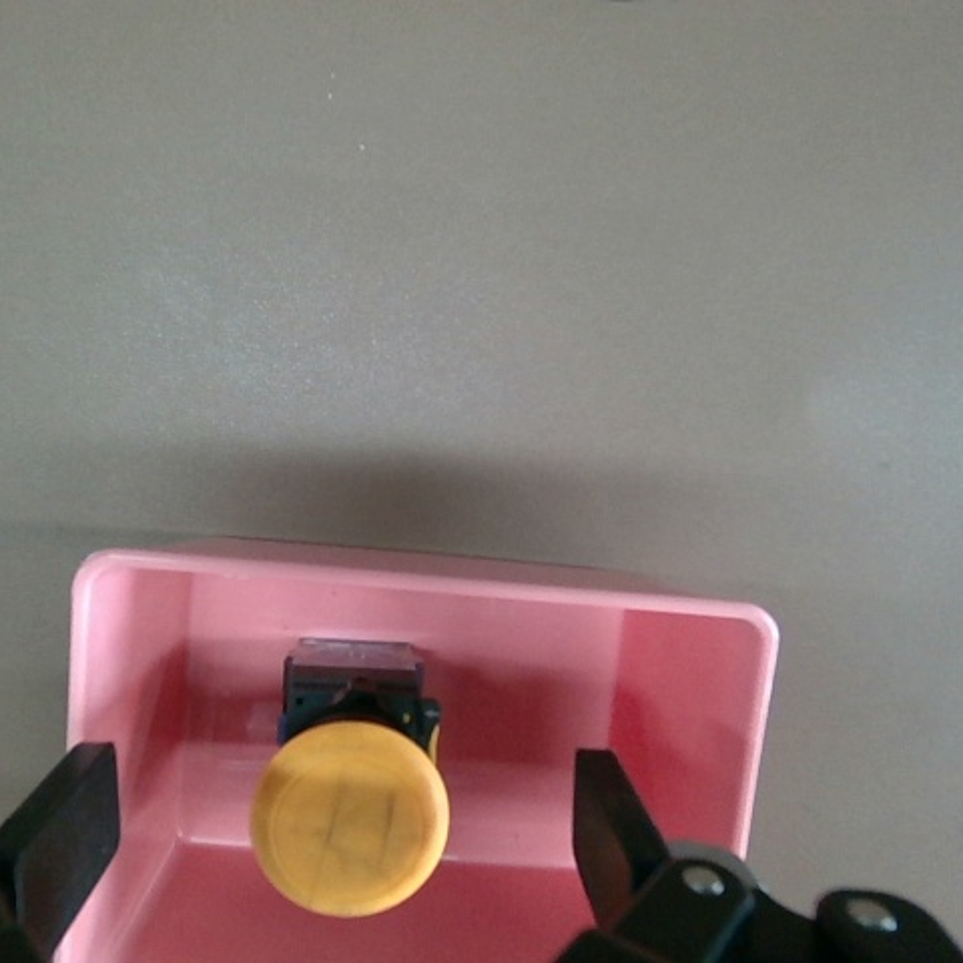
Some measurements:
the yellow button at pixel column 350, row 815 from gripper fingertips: 2 centimeters
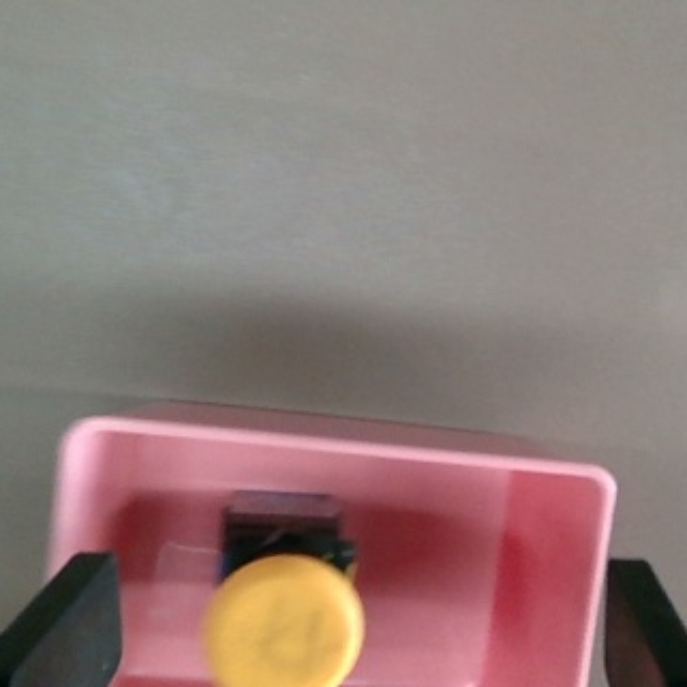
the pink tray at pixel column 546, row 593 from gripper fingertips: 11 centimeters
